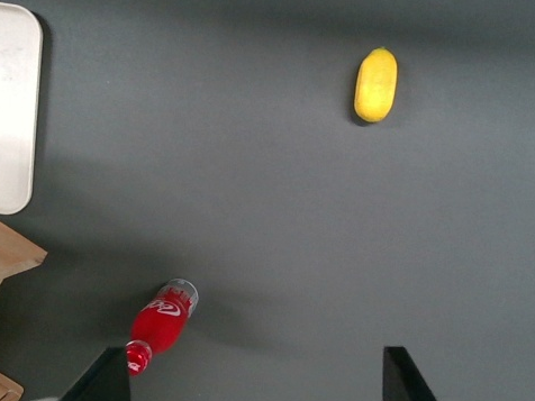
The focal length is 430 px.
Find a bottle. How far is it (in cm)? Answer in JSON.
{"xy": [159, 324], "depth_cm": 47.1}
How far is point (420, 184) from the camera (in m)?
0.578
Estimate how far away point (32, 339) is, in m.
0.611
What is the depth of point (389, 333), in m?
0.607
